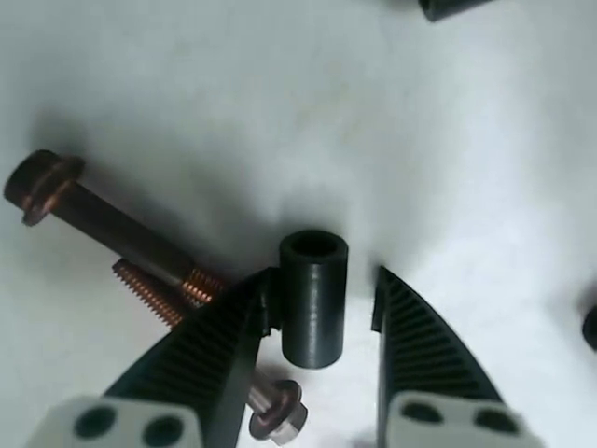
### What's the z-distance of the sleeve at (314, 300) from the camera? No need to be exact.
103 mm

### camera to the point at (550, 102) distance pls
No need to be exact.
86 mm

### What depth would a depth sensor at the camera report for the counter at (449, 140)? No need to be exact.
91 mm

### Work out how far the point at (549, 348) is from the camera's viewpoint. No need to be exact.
115 mm

